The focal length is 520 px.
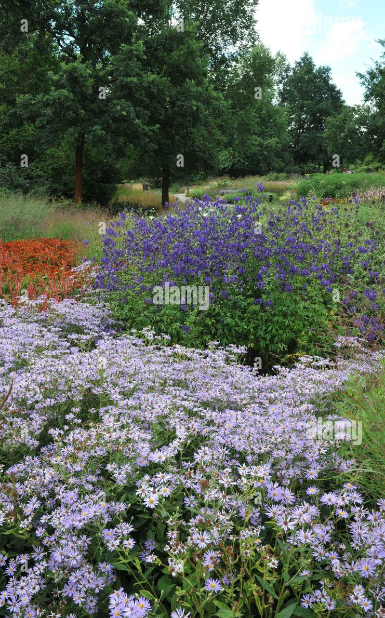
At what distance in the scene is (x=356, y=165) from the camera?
1624 inches

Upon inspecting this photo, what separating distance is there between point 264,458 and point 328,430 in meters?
0.41

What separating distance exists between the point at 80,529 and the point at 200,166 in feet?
74.0

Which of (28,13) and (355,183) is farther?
(355,183)

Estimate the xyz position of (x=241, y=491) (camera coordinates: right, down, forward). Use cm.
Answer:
(23, 85, 239)

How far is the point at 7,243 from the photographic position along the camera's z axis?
914 centimetres

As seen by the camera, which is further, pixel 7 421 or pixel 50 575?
pixel 7 421

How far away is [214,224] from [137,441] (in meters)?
4.10

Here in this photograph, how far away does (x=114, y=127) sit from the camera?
725 inches

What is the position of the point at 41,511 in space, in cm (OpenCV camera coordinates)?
(-67, 90, 226)

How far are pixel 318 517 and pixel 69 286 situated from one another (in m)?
5.40

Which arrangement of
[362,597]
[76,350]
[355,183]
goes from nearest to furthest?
[362,597]
[76,350]
[355,183]

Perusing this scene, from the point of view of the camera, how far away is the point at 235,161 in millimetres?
46686

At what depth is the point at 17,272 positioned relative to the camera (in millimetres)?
7567

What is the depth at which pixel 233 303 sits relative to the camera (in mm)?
5745

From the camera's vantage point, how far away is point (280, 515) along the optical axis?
201 centimetres

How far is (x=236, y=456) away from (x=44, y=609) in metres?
1.09

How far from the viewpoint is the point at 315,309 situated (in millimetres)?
5830

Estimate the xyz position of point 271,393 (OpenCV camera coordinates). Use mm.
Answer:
(530, 568, 3464)

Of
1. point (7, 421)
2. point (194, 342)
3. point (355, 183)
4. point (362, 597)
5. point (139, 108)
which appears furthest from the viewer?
point (355, 183)

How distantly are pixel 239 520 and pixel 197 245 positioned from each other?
3880 millimetres

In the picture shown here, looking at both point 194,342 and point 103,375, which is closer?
point 103,375

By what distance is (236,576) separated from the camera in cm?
189
